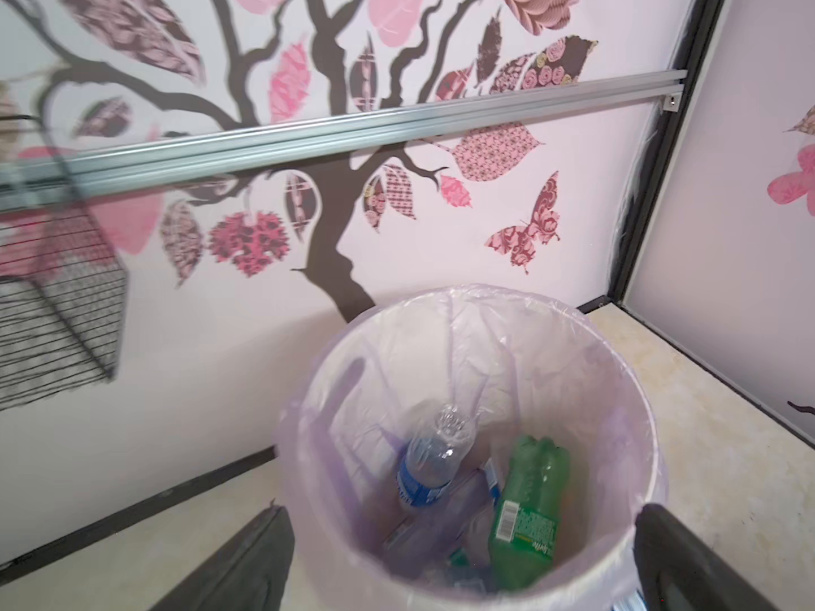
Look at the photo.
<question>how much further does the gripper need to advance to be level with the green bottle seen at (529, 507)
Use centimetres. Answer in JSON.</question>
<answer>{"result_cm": 21.0}</answer>
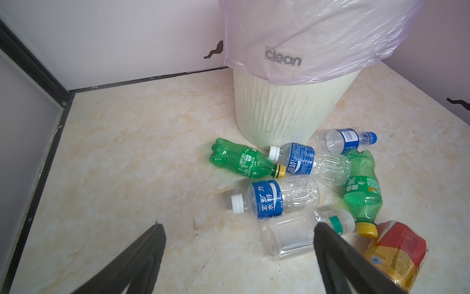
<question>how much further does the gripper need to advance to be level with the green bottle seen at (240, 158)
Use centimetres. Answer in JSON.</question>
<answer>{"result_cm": 21.8}</answer>
